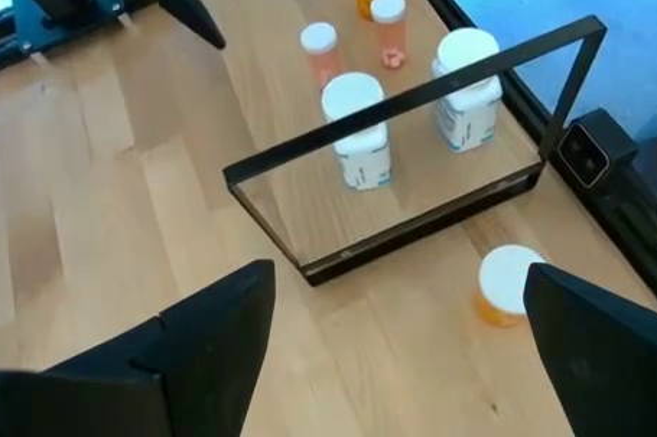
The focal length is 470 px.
To move the view from the white cap near (318, 35) over to the pale round cap near (507, 260), should the frame pan right or left?
Options: left | right
right

Which sideways nudge to the pale round cap near (507, 260) is the risky one with the white cap near (318, 35) nearby, left or right from the camera's view?
Options: right | left
left

Which is safer from a crop that removes the bottom part of the photo, the pale round cap near (507, 260) or the white cap near (318, 35)?
Options: the pale round cap | the white cap
the white cap

Turn the image a quarter turn anticlockwise: which of the small white-capped bottle near (353, 91) or the pale round cap near (507, 260) is then nearer the right-hand edge?
Options: the small white-capped bottle | the pale round cap
the pale round cap

